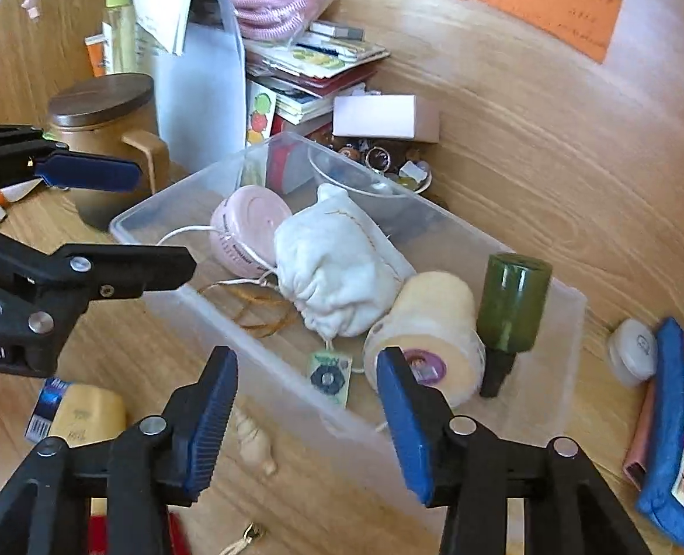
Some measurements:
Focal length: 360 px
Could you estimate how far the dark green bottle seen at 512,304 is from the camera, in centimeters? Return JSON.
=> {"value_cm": 18.9}
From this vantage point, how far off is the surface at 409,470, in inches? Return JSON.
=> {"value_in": 3.0}
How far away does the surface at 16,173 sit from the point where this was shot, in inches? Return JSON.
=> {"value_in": 4.1}
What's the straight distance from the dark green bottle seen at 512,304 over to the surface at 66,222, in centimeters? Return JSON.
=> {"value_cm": 35.7}
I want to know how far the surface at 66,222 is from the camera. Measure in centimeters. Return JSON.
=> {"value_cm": 25.3}
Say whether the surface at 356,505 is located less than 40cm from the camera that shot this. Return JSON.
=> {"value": true}
